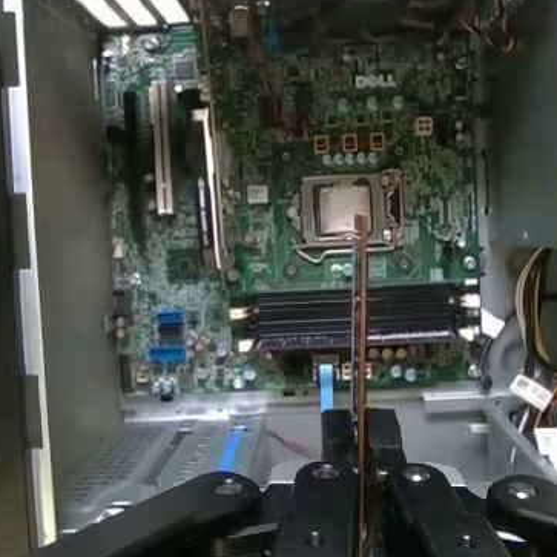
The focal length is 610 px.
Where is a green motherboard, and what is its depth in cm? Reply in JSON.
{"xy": [333, 134], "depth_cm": 40.2}
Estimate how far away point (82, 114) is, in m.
0.37
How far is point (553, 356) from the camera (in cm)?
41.4
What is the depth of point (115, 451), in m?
0.36
